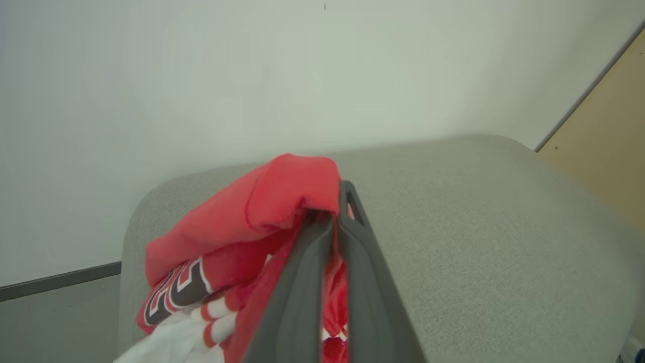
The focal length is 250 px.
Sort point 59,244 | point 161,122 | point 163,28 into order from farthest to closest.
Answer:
1. point 59,244
2. point 161,122
3. point 163,28

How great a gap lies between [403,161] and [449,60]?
20.5 cm

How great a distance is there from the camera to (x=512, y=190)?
0.51 metres

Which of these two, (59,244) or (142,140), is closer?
(142,140)

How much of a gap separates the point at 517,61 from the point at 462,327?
0.57m

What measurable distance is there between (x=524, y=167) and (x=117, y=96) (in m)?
0.81

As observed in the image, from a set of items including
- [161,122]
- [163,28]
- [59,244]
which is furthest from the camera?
[59,244]

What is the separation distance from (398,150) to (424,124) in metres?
0.12

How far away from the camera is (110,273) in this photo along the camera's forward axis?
514 mm

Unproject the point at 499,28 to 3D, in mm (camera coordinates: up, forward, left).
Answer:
(279, 443, -323)

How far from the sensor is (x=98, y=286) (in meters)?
0.49

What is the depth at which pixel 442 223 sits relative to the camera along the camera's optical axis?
0.40 meters

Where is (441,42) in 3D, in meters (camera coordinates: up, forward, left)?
(0.237, 0.420, -0.202)

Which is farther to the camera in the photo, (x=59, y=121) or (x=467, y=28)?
(x=467, y=28)

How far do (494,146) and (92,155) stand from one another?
2.740ft

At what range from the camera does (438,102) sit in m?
0.54

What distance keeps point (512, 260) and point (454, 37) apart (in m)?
0.38

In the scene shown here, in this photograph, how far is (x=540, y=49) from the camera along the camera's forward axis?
53.5cm

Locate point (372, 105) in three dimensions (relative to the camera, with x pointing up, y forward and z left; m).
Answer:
(0.145, 0.477, -0.094)

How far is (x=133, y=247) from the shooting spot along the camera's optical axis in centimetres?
29.8

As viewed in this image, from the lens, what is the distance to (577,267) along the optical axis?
1.272 feet

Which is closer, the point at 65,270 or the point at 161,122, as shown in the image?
the point at 161,122

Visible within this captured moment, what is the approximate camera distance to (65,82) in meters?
0.28
